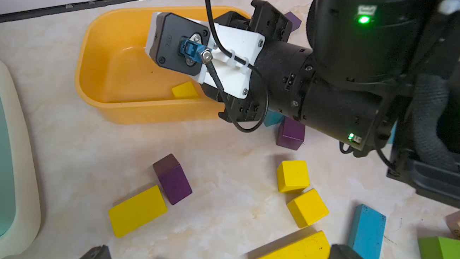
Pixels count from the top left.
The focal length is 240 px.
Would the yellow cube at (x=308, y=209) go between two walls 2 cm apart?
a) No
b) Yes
a
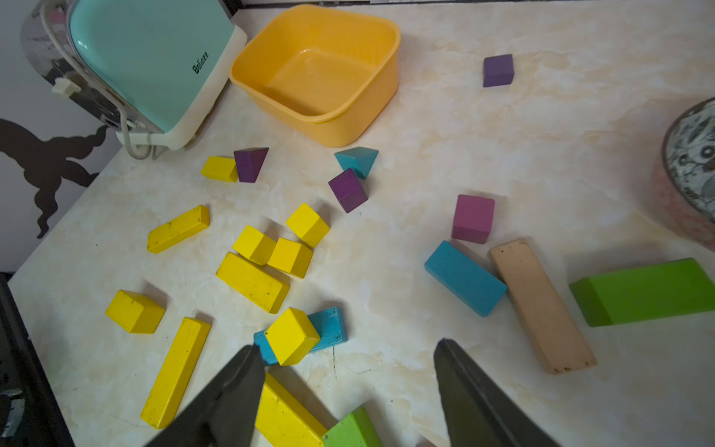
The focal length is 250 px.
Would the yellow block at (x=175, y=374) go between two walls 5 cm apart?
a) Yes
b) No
a
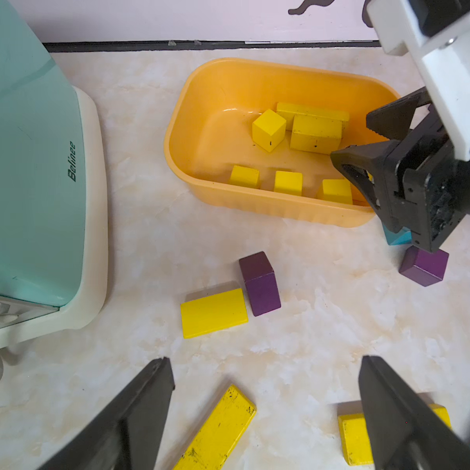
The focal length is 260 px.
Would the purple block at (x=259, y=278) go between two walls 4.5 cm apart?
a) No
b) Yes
b
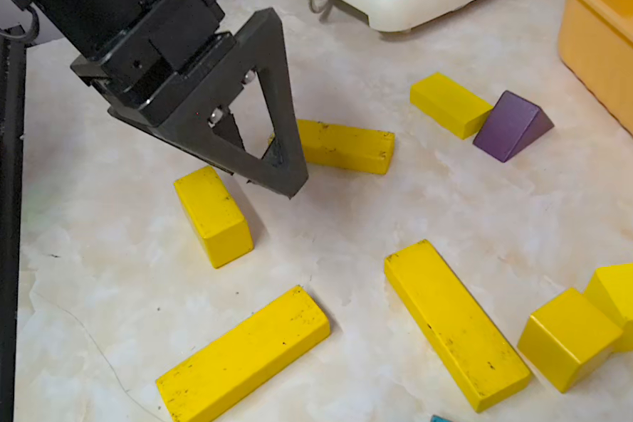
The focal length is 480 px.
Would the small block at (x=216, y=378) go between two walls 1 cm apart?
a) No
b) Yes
a
